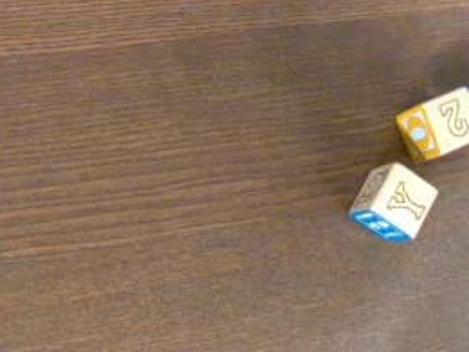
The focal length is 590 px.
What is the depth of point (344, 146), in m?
0.338
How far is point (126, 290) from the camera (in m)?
0.309
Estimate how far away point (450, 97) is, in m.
0.318
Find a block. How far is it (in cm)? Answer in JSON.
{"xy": [396, 196], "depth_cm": 31.0}
